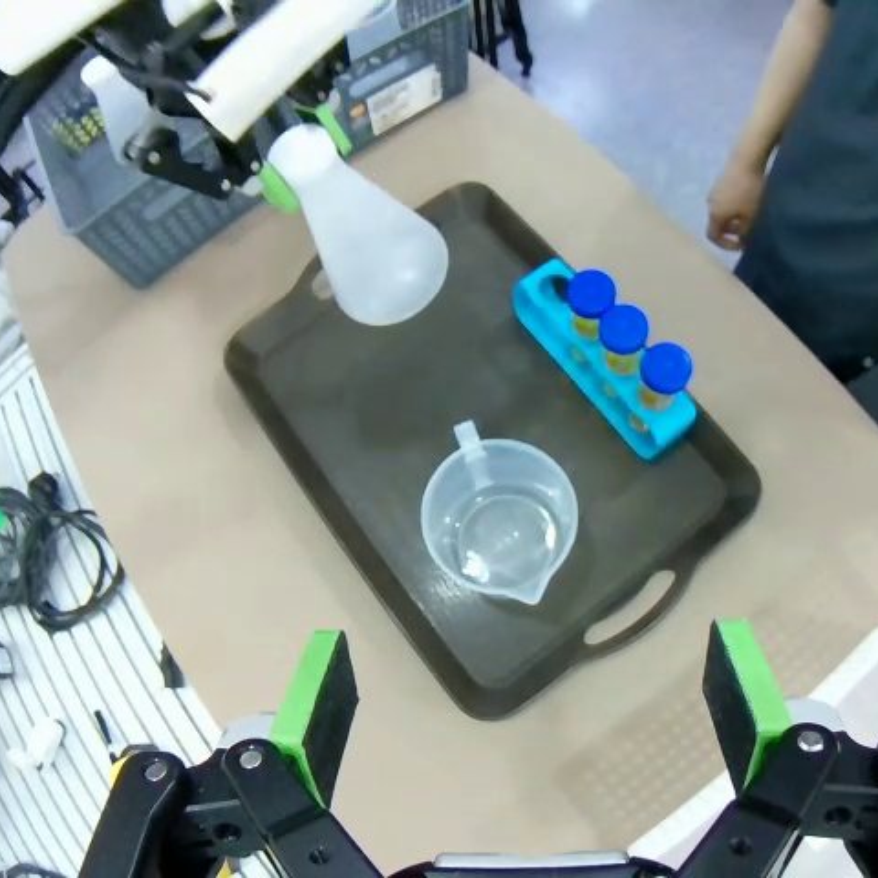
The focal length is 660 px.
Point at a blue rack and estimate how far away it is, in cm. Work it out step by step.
Position in the image: (648, 430)
Opposite edges: (526, 277), (676, 440)
Size in pixels = √((676 − 526)² + (440 − 277)²) = 222 px
Physical size ≈ 17.2 cm
Depth = focal length × physical size ÷ size in pixels = 660 × 17.2 ÷ 222 = 51.1 cm
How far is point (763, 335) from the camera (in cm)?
56.1
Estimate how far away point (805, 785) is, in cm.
8.2
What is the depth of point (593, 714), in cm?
47.3
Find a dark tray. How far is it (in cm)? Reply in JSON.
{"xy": [359, 403], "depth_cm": 54.6}
